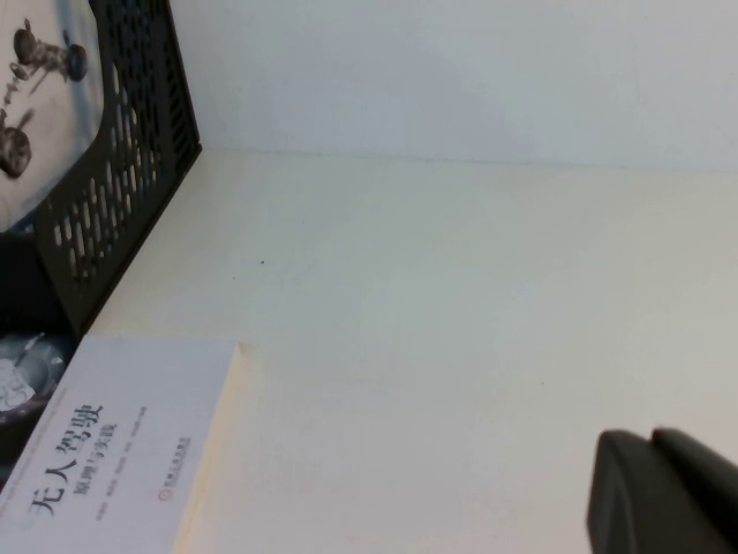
**Question:** Could you tell me how far apart point 563,248 and the table @ 462,300 really are? Give it in cm. Digits only.
**Answer:** 10.0

**Question:** Estimate the camera's range to the table @ 462,300. Give it in cm. Digits only.
**Answer:** 49.7

**Question:** Is point 512,277 further back in the scene than point 119,365? (yes/no)
**Answer:** yes

**Question:** How far is point 165,341 from me, looking through this camera? Give it in cm. Digits only.
**Answer:** 46.2

**Question:** Using depth, how far is the stand @ 115,186 from point 330,262? Give it in cm. Digits only.
**Answer:** 16.5

**Question:** What depth does the camera see the stand @ 115,186 at? Give it in cm. Digits only.
**Answer:** 51.3

